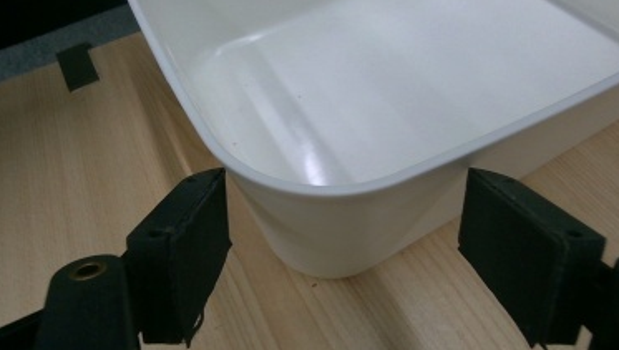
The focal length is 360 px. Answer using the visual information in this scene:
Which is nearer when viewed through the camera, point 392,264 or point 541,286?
point 541,286

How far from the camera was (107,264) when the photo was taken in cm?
6.6

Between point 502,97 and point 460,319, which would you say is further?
point 502,97

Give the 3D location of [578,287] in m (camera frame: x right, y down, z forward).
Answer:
(0.049, 0.020, 0.065)

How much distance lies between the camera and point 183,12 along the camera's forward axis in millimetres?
220

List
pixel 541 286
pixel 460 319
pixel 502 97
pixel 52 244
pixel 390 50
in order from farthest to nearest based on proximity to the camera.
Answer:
pixel 390 50
pixel 502 97
pixel 52 244
pixel 460 319
pixel 541 286

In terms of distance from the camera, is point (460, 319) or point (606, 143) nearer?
point (460, 319)

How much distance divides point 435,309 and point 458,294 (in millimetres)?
13

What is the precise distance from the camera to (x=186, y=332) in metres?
0.07

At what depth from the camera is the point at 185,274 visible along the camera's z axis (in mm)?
70

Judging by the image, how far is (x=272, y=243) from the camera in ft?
0.48

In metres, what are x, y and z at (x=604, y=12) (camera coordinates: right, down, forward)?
(0.195, -0.108, 0.231)

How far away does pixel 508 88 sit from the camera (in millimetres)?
212

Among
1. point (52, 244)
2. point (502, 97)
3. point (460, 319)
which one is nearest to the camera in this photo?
point (460, 319)

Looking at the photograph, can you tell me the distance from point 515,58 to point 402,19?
0.08m

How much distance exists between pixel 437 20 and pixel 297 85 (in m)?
0.11

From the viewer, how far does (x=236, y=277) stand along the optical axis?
0.556 ft

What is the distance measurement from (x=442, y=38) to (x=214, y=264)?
22.1cm

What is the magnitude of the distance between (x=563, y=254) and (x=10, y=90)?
0.33 meters

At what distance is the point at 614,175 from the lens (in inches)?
7.15

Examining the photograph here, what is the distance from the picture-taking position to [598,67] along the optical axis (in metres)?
0.21

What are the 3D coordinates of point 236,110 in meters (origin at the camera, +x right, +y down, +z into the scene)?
(-0.044, -0.039, 0.217)

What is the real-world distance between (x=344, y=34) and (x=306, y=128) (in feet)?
0.28
